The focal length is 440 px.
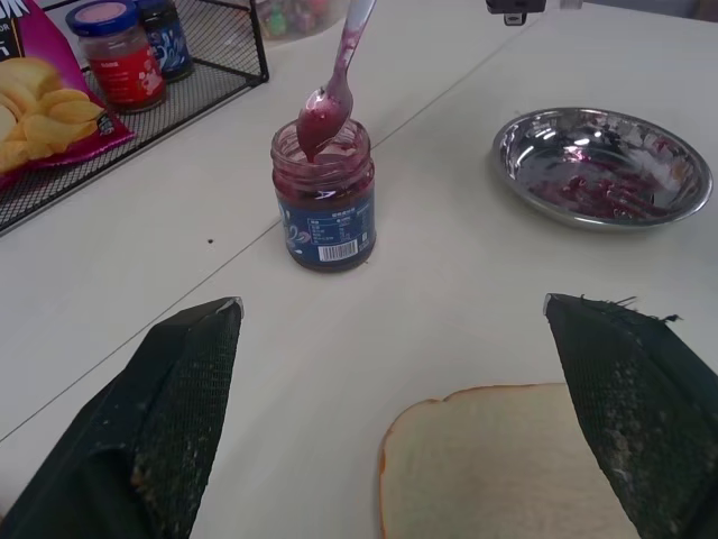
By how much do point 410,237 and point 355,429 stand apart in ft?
0.445

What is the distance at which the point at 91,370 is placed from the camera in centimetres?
24.0

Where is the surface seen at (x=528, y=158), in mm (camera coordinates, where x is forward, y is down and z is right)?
(336, -87, 130)

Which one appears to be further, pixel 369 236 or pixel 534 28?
pixel 534 28

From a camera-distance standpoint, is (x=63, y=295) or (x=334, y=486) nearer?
(x=334, y=486)

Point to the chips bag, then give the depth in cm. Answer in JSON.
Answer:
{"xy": [44, 94], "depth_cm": 31.0}

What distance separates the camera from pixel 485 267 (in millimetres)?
276

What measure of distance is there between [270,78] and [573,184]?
0.321m

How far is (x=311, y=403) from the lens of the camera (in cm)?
22.1

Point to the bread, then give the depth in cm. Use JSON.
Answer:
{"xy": [505, 466], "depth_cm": 18.8}

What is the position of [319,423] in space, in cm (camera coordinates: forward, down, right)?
(21.3, 7.2, -1.8)

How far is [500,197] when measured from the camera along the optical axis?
32.1 cm

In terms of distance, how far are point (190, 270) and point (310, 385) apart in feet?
0.388

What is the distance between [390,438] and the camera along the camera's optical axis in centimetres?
19.8

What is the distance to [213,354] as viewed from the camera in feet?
0.271

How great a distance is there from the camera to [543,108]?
40.4 centimetres

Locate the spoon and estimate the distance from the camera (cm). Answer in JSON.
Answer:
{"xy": [336, 79], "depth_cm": 22.0}

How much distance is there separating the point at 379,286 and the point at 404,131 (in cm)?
17.7

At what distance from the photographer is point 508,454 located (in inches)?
7.55

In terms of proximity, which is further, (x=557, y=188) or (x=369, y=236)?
(x=557, y=188)
